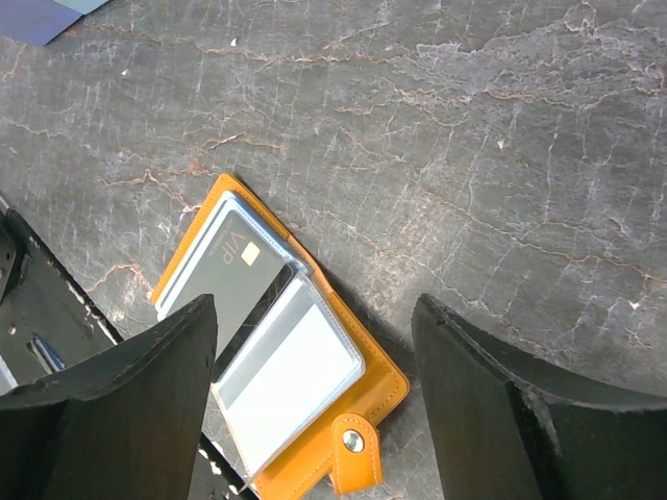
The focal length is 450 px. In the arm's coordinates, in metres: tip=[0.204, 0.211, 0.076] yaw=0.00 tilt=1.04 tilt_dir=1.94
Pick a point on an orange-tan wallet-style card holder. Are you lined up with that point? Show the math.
Orange-tan wallet-style card holder: pixel (319, 455)
Going straight down, the gripper lands at: (395, 293)
Gap right in the image ≈ -0.030 m
Gap up in the image ≈ -0.074 m
Image right, in the arm's axes = (cos(yaw), sin(yaw)) = (cos(0.00), sin(0.00)) = (1.000, 0.000)
Image up, in the arm's axes = (-sin(yaw), cos(yaw)) = (0.000, 1.000)
Move = gap right × image right + gap up × image up = -0.030 × (1.000, 0.000) + (-0.074) × (0.000, 1.000) = (-0.030, -0.074) m
Goal = tip + move = (0.204, 0.211) + (-0.030, -0.074) = (0.174, 0.137) m
Length of the move = √((-0.030)² + (-0.074)²) = 0.080 m
Lined up (within 0.02 m)? 0.080 ≥ 0.02, so no
